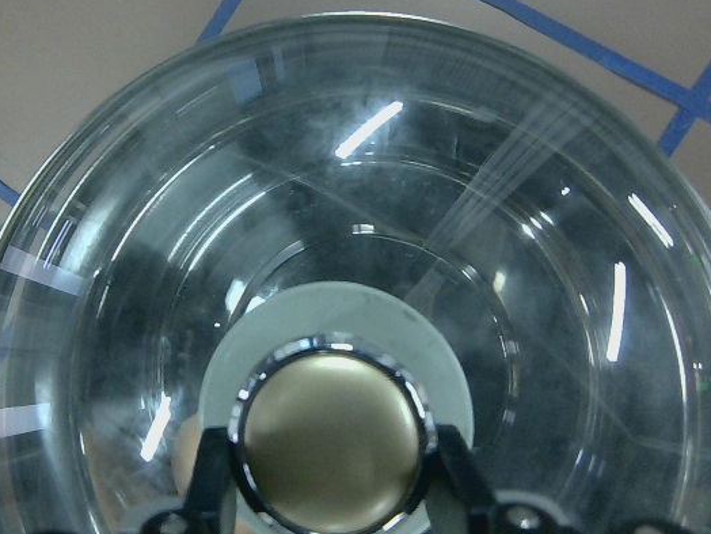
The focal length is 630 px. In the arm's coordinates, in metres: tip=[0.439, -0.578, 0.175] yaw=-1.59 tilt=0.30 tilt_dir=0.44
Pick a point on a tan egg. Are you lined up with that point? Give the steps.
Tan egg: at (189, 432)
Going straight down, the gripper lands at: (328, 461)
Error right in the picture ~ -0.066 m
Error up in the picture ~ -0.006 m (measured parallel to the ground, though from here the point appears above the landing spot)
Picture right, in the arm's axes = (cos(yaw), sin(yaw)) = (cos(-1.59), sin(-1.59)) = (-0.019, -1.000)
Picture up, in the arm's axes = (-sin(yaw), cos(yaw)) = (1.000, -0.019)
Move = error right * picture right + error up * picture up = -0.066 * (-0.019, -1.000) + (-0.006) * (1.000, -0.019) = (-0.005, 0.066) m
Goal = tip + move = (0.439, -0.578) + (-0.005, 0.066) = (0.434, -0.512) m
Length of the move = sqrt((-0.005)**2 + 0.066**2) = 0.066 m
Lined up (within 0.02 m)? 0.066 >= 0.02, so no
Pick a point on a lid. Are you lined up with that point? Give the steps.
Lid: at (376, 192)
Going straight down, the gripper lands at: (328, 461)
Error right in the picture ~ 0.015 m
Error up in the picture ~ 0.091 m
Picture right, in the arm's axes = (cos(yaw), sin(yaw)) = (cos(-1.59), sin(-1.59)) = (-0.019, -1.000)
Picture up, in the arm's axes = (-sin(yaw), cos(yaw)) = (1.000, -0.019)
Move = error right * picture right + error up * picture up = 0.015 * (-0.019, -1.000) + 0.091 * (1.000, -0.019) = (0.091, -0.017) m
Goal = tip + move = (0.439, -0.578) + (0.091, -0.017) = (0.530, -0.595) m
Length of the move = sqrt(0.091**2 + (-0.017)**2) = 0.093 m
Lined up (within 0.02 m)? 0.093 >= 0.02, so no
